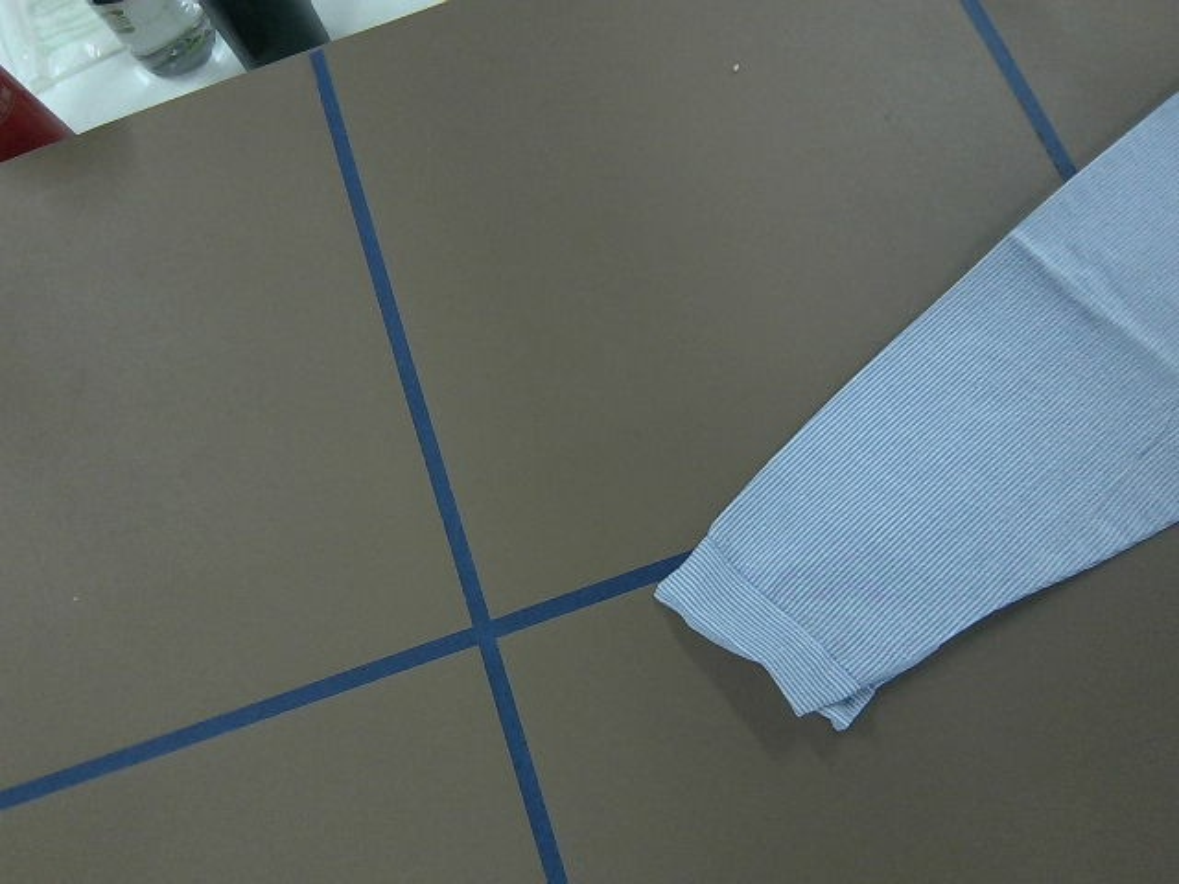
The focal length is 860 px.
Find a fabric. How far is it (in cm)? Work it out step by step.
Pixel: (997, 455)
Edges: (903, 331), (1110, 554)
Size in pixels = √((1110 - 903)² + (554 - 331)²) = 304 px
Physical size ≈ 15.7 cm
Distance = focal length · physical size / size in pixels = 860 · 15.7 / 304 = 44.4 cm
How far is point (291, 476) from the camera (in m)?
0.496
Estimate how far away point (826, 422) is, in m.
0.472
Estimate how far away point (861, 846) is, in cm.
41.8
